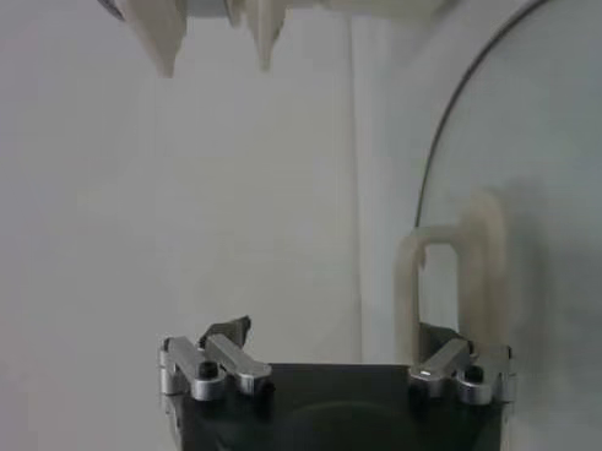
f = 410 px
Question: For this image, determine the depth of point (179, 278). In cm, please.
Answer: 52.9 cm.

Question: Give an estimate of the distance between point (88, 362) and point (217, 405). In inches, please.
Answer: 18.2 in.

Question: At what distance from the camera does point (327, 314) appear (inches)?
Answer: 20.8 in.

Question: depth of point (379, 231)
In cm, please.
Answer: 43.5 cm.

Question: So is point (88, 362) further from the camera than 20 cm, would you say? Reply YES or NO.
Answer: YES.

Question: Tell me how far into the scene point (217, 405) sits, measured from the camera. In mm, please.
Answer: 145 mm.

